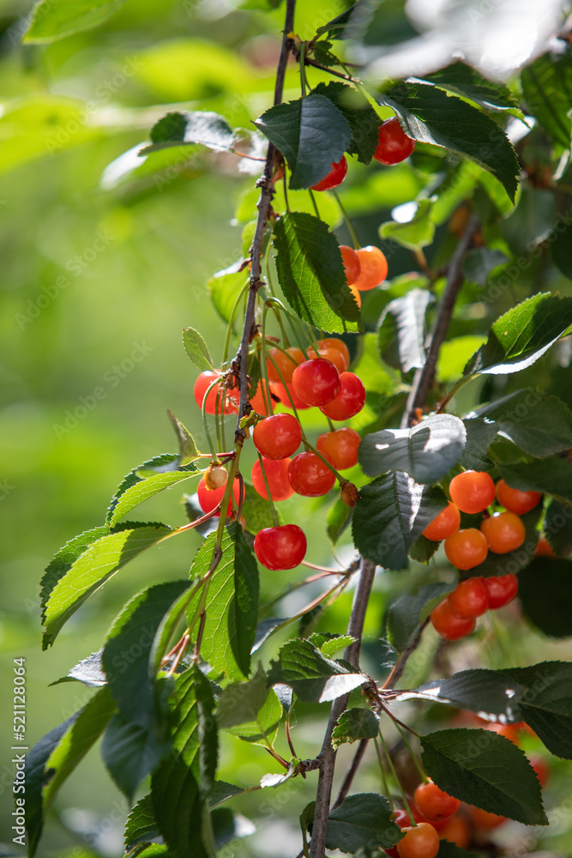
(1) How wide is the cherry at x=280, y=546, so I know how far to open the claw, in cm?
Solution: 2.0 centimeters
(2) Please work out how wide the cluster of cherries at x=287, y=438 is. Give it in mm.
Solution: 65 millimeters
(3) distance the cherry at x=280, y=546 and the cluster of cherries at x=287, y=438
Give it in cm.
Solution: 4.1 centimeters
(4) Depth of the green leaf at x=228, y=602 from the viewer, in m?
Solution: 0.310 meters
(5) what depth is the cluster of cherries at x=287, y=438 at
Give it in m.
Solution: 0.318 meters
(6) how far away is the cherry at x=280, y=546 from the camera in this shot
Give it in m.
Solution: 0.324 meters
